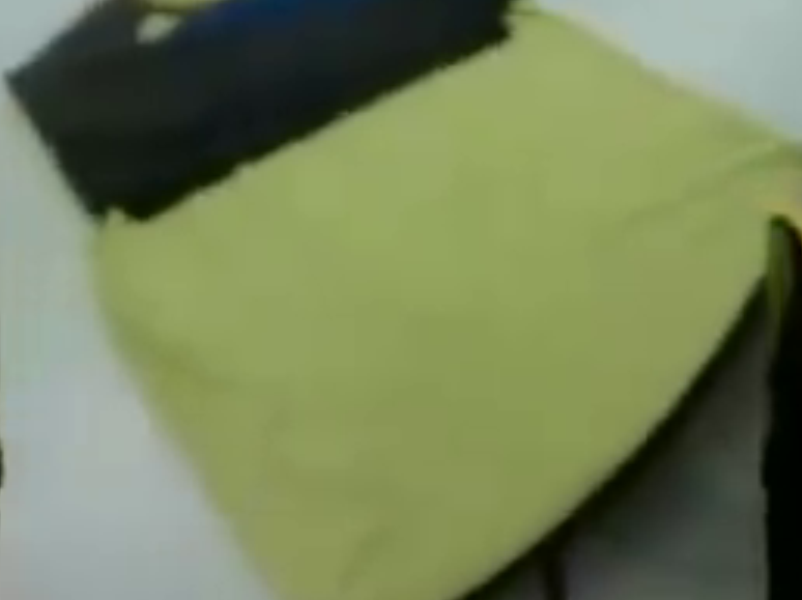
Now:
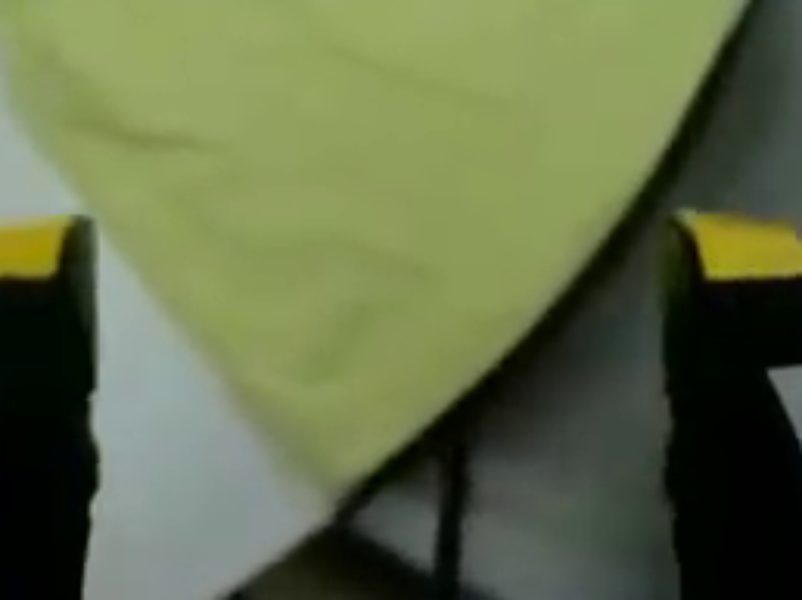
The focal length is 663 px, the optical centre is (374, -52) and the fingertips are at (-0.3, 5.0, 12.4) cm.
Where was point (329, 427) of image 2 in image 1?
out of view
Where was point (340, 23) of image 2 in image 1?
[397, 276]
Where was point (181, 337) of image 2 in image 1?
[236, 544]
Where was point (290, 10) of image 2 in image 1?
[353, 265]
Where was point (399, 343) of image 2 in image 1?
[413, 558]
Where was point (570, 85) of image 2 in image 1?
[607, 324]
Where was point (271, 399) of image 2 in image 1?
[302, 593]
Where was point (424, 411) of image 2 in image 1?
out of view
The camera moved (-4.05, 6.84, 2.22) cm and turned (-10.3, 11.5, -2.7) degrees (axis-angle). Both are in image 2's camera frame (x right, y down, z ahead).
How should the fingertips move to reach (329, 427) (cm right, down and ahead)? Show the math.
Same point in image 1: out of view, so can't triangulate
Depth by eye ≈ 15.3 cm
Right of the camera ≈ -1.3 cm
Down from the camera ≈ 13.7 cm
Offset = (right, down, depth) - fingertips = (-1.3, 13.7, 15.3) - (-0.3, 5.0, 12.4) = (-1.0, 8.7, 2.9) cm
Would the fingertips close on that exact spot? no
